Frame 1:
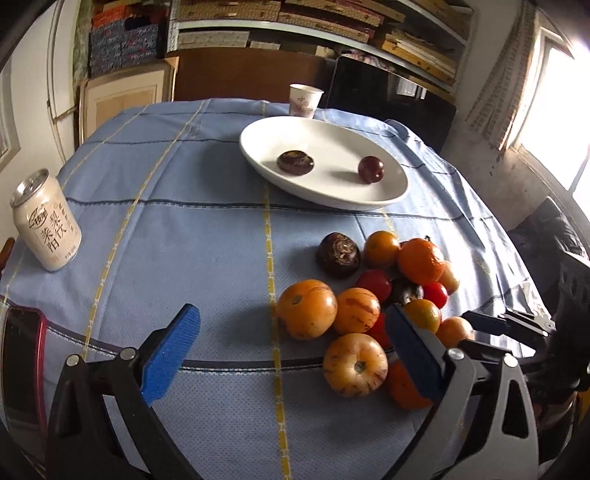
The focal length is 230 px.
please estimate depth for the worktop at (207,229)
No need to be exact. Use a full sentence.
The camera's distance to the worktop at (207,229) comes out to 22 cm.
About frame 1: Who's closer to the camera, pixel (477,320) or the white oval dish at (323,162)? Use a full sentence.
Between the white oval dish at (323,162) and pixel (477,320), the nearer to the camera turns out to be pixel (477,320).
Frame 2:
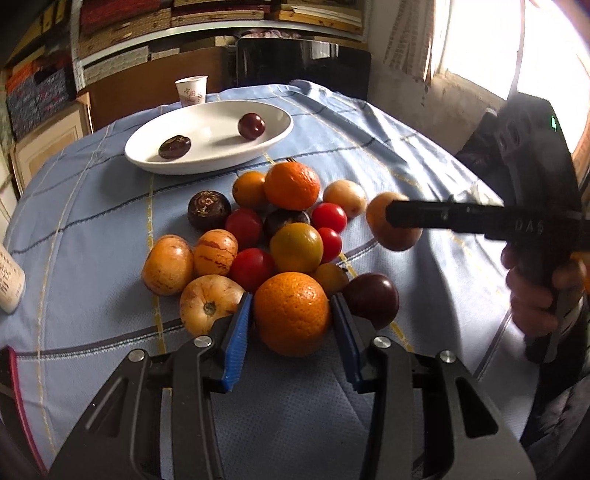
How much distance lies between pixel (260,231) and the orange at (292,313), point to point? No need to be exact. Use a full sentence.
The distance of pixel (260,231) from the orange at (292,313) is about 9 cm.
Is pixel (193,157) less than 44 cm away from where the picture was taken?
Yes
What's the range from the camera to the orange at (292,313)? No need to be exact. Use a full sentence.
The image puts the orange at (292,313) at a depth of 10 cm.
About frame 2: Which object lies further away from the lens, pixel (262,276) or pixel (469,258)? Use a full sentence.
Of the pair pixel (262,276) and pixel (469,258), the one farther out is pixel (469,258).
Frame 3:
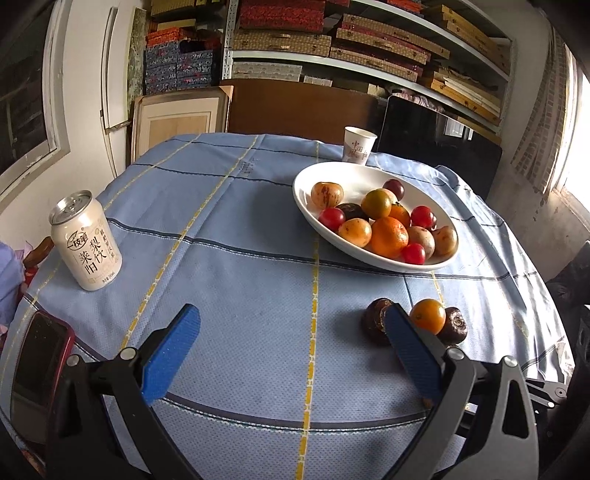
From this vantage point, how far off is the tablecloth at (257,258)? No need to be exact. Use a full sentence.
The z-distance from the camera to the tablecloth at (257,258) is 24 cm.
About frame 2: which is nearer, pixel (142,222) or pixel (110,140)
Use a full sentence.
Comparing pixel (142,222) with pixel (110,140), the nearer to the camera is pixel (142,222).
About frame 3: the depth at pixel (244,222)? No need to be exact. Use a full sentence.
The estimated depth of pixel (244,222) from the camera is 28 cm.
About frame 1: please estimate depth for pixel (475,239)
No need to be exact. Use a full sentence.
The depth of pixel (475,239) is 30 cm.
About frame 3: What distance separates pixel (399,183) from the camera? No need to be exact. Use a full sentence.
The depth at pixel (399,183) is 35 cm.
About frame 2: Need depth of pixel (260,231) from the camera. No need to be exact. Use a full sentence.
The camera's distance to pixel (260,231) comes out to 18 cm.
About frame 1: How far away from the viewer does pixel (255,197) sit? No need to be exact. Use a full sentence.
Pixel (255,197) lies at roughly 26 cm from the camera.
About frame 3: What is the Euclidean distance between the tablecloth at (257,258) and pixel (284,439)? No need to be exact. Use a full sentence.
Going straight from the tablecloth at (257,258) to pixel (284,439) covers 18 cm.
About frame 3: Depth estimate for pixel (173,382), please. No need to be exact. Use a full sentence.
The camera's distance to pixel (173,382) comes out to 13 cm.
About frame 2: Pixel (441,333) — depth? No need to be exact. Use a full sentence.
In camera coordinates, pixel (441,333) has a depth of 14 cm.
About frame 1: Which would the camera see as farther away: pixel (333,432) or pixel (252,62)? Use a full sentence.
Looking at pixel (333,432) and pixel (252,62), the one further back is pixel (252,62).
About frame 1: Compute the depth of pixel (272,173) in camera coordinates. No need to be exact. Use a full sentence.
The distance from the camera to pixel (272,173) is 23 cm.
